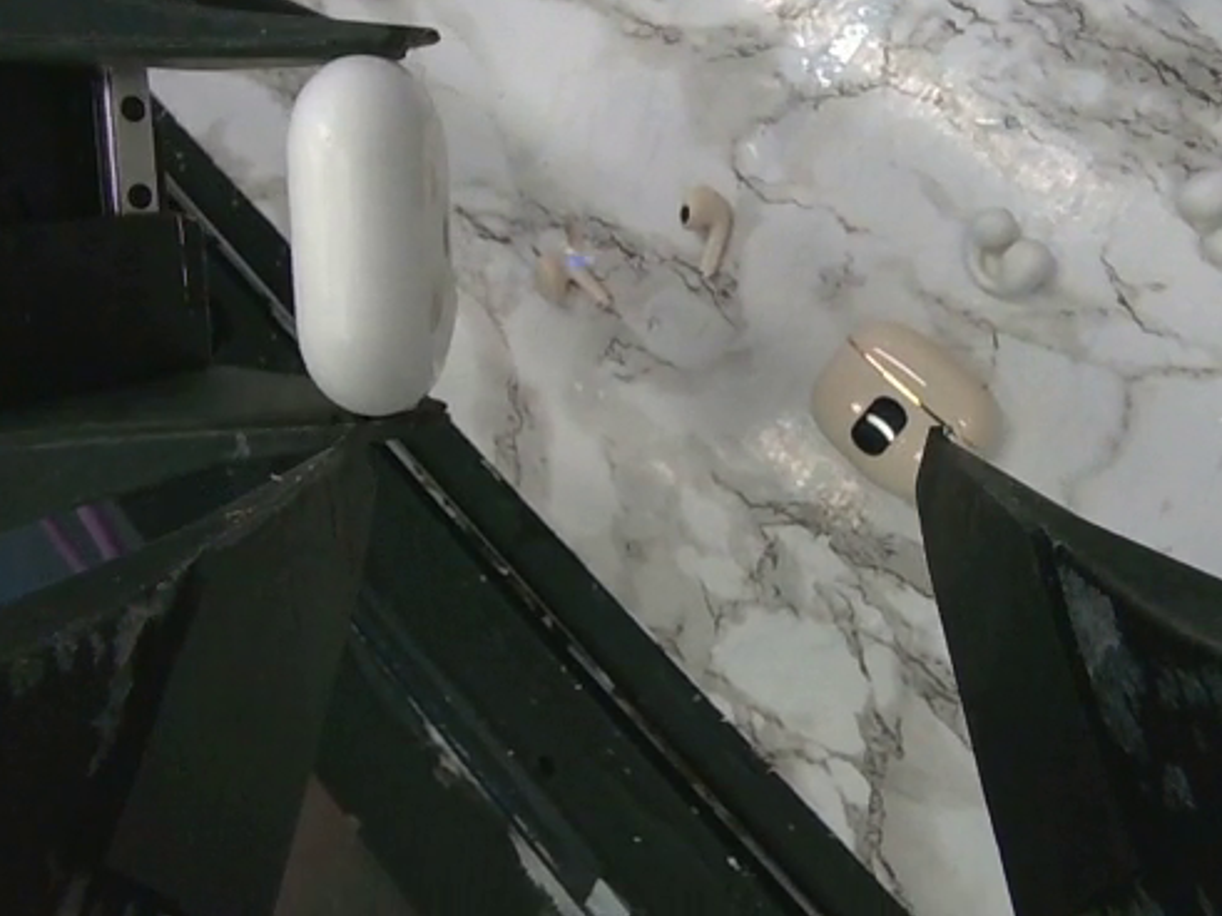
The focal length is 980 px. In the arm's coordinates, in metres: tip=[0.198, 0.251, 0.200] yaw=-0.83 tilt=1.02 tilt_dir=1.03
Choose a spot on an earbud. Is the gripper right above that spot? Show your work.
Earbud: pixel (1009, 265)
Going straight down, the gripper lands at: (883, 434)
Offset right in the picture: about 0.038 m
Offset up in the picture: about 0.051 m
Picture right, in the arm's axes = (cos(yaw), sin(yaw)) = (cos(-0.83), sin(-0.83)) = (0.675, -0.738)
Picture up, in the arm's axes = (-sin(yaw), cos(yaw)) = (0.738, 0.675)
Move = offset right * picture right + offset up * picture up = 0.038 * (0.675, -0.738) + 0.051 * (0.738, 0.675) = (0.063, 0.006) m
Target = tip + move = (0.198, 0.251) + (0.063, 0.006) = (0.261, 0.257) m
Distance to move = sqrt(0.063^2 + 0.006^2) = 0.063 m
Lined up (within 0.02 m)? 0.063 >= 0.02, so no
